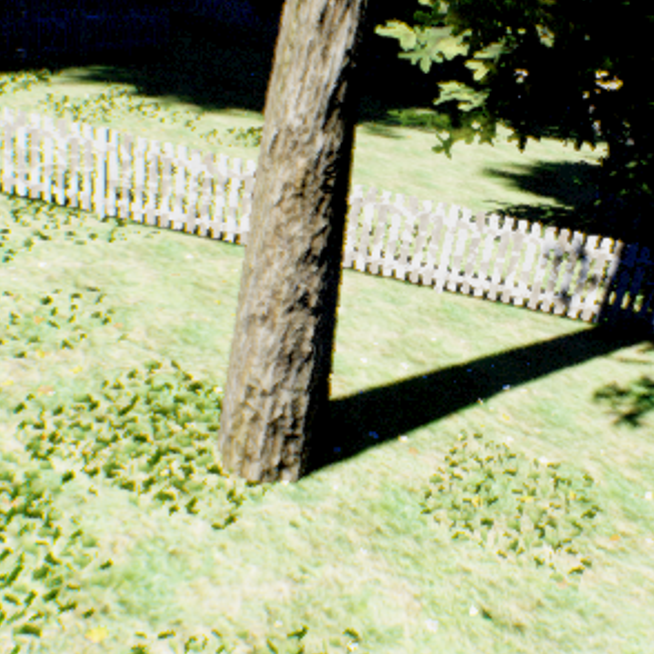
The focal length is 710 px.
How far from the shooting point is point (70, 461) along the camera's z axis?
6390mm

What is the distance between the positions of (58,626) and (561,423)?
4.78m

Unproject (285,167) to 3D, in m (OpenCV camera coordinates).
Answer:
(-0.27, -1.16, 5.18)

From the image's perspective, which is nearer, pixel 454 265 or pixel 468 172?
pixel 454 265

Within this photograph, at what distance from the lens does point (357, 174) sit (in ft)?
49.2

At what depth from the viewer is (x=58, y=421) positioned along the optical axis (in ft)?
21.9

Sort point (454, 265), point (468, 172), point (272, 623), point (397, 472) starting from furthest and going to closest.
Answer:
point (468, 172) > point (454, 265) > point (397, 472) > point (272, 623)

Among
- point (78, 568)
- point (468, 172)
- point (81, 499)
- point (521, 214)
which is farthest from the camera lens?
point (468, 172)

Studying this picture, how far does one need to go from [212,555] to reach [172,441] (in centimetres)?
136

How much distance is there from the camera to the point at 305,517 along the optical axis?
5.99m

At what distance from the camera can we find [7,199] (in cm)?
1126

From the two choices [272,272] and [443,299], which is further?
[443,299]

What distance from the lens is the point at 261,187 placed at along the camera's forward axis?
5.42 m

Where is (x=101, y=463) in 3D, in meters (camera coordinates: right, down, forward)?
(-1.71, 1.04, 6.39)

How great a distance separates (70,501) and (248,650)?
190cm

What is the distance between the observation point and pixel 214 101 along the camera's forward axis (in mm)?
19435

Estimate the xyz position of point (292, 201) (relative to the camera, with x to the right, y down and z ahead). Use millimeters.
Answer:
(-221, -928, 5240)

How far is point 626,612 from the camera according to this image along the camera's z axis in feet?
17.4

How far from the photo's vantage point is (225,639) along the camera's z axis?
4.92 meters

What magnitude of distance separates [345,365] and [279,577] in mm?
2984

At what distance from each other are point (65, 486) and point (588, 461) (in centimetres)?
456

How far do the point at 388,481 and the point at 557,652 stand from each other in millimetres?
1991

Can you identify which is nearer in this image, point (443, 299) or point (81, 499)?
point (81, 499)
